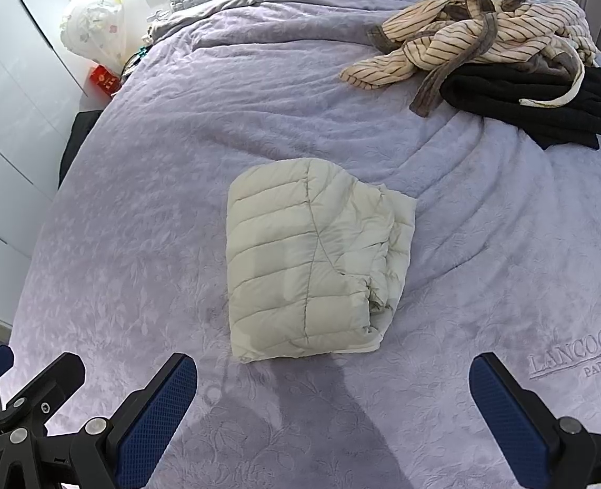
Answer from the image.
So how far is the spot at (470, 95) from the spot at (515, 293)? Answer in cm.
38.9 centimeters
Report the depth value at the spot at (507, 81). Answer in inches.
18.8 inches
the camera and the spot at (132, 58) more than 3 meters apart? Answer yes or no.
no
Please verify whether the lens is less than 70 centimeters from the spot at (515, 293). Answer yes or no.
yes
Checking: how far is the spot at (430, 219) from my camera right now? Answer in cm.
47.2 centimeters
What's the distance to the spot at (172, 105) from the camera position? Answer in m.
0.885 meters
